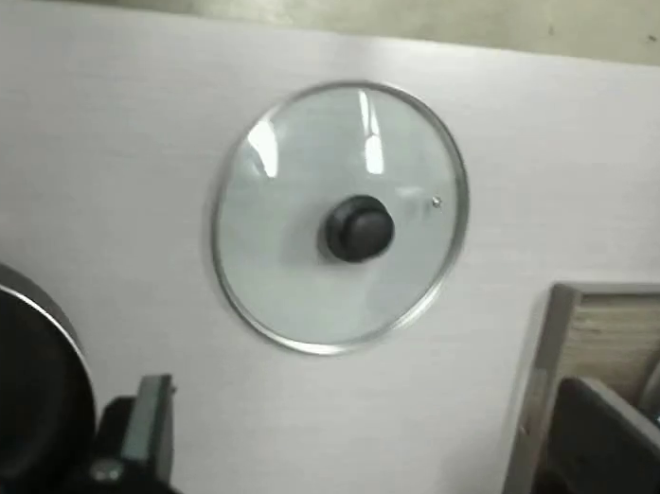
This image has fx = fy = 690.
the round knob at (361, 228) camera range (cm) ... 59.2
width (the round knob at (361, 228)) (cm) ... 5.9
